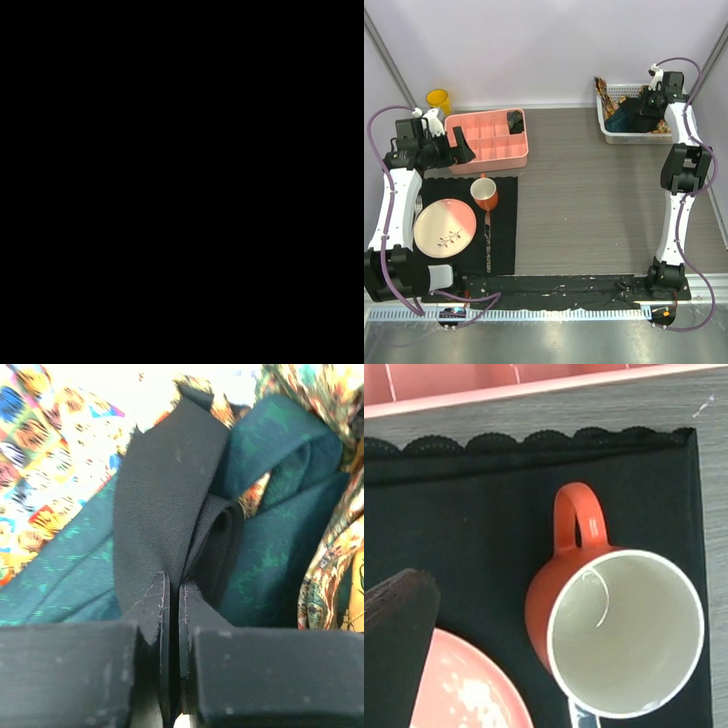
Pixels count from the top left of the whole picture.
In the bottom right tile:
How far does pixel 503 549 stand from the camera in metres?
0.350

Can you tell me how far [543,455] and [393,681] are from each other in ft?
0.796

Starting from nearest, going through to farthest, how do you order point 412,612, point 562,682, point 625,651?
point 412,612, point 562,682, point 625,651

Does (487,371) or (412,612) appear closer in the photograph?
(412,612)

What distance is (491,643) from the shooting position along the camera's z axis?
0.355m

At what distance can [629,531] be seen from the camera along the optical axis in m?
0.366

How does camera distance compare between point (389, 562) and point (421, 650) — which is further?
point (389, 562)

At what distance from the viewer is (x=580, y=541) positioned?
13.48 inches

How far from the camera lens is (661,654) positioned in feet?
0.974

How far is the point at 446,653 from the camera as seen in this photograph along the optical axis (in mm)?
342

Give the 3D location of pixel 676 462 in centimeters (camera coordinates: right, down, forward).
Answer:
(8.8, -5.6, 36.0)

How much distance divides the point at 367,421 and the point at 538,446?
103mm

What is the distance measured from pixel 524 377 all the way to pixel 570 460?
60 mm

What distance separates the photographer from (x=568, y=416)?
14.18 inches

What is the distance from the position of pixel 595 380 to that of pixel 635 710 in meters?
0.166

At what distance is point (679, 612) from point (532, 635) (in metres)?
0.080

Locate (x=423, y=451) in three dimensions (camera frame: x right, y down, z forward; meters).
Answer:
(-0.074, -0.058, 0.340)

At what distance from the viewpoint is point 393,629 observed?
12.5 centimetres

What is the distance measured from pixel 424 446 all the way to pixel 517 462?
0.056 metres

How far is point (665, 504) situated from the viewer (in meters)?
0.366

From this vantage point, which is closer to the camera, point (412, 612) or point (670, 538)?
point (412, 612)

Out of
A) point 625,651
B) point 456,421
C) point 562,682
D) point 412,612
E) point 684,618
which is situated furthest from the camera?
point 456,421

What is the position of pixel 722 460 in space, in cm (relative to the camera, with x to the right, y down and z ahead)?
(12.9, -6.3, 38.9)
